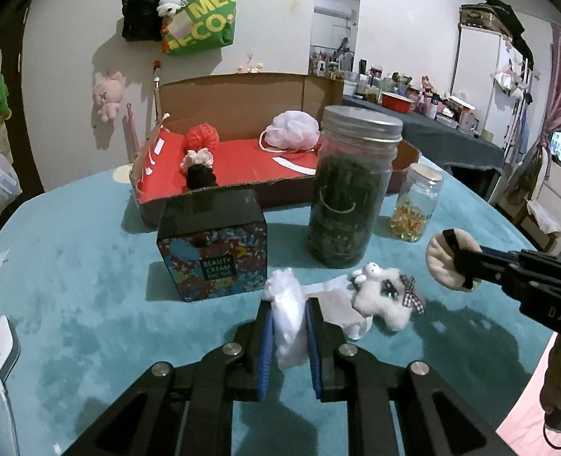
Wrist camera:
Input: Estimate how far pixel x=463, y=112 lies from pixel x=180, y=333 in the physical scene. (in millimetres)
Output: About 1621 millimetres
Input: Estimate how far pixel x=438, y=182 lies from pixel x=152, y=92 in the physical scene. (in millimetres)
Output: About 1283 millimetres
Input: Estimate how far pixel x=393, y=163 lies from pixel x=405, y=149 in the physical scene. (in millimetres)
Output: About 35 millimetres
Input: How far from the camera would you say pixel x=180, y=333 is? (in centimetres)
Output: About 14.2 centimetres
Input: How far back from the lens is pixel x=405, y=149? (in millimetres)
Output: About 296 millimetres
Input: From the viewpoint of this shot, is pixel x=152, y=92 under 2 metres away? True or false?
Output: True
